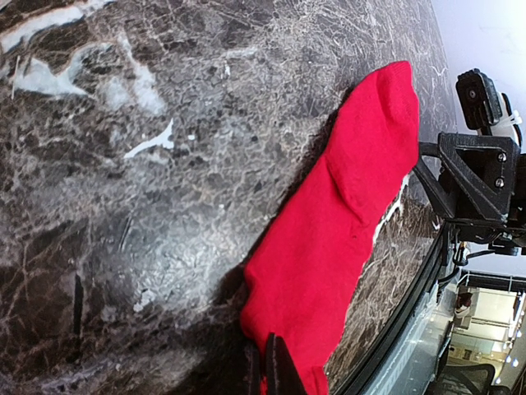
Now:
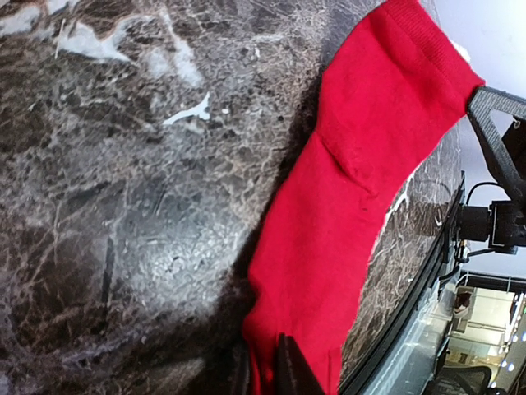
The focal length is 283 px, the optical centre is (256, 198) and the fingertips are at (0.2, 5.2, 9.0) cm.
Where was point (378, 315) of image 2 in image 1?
[370, 326]
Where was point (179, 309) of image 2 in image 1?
[151, 337]
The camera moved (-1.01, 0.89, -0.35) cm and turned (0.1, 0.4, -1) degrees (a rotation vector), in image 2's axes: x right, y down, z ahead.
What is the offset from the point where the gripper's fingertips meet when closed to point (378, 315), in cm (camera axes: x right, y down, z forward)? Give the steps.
Match in image 1: (370, 326)
Lens distortion: too large to triangulate
Depth by eye ≈ 18.9 cm
Right of the camera ≈ 9.3 cm
Down from the camera ≈ 8.9 cm
Offset = (right, down, depth) − fingertips = (9.3, 8.9, 18.9) − (0.2, 5.2, 9.0) = (9.1, 3.7, 9.9) cm
Is that point where the fingertips would close? no
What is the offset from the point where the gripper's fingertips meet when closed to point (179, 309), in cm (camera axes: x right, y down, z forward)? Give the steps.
Match in image 1: (151, 337)
Lens distortion: too large to triangulate
Depth by eye ≈ 7.9 cm
Right of the camera ≈ -2.3 cm
Down from the camera ≈ 3.3 cm
Offset = (right, down, depth) − fingertips = (-2.3, 3.3, 7.9) − (0.2, 5.2, 9.0) = (-2.5, -1.9, -1.1) cm
Is that point where the fingertips would close? no
